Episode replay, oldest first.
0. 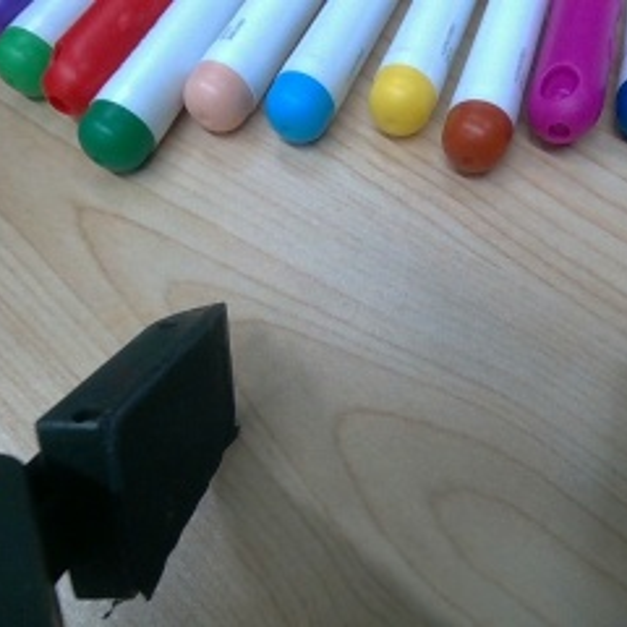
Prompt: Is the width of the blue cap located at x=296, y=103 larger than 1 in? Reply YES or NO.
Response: NO

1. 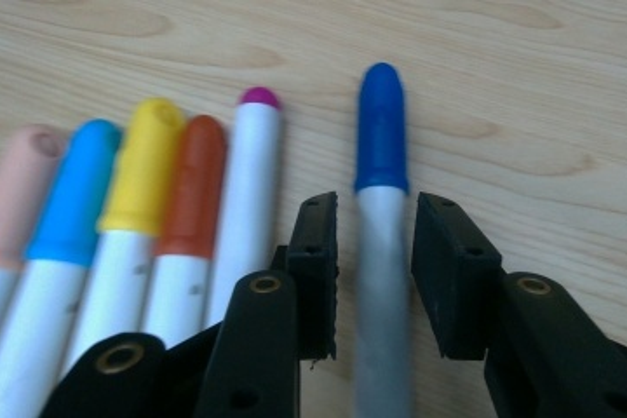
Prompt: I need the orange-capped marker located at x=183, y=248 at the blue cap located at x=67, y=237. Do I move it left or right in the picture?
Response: left

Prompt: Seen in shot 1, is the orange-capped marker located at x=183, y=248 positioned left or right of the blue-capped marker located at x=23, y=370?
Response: right

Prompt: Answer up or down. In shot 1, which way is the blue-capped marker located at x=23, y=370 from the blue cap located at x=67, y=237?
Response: down

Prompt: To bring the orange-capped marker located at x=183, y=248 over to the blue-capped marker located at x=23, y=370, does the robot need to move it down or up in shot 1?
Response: down

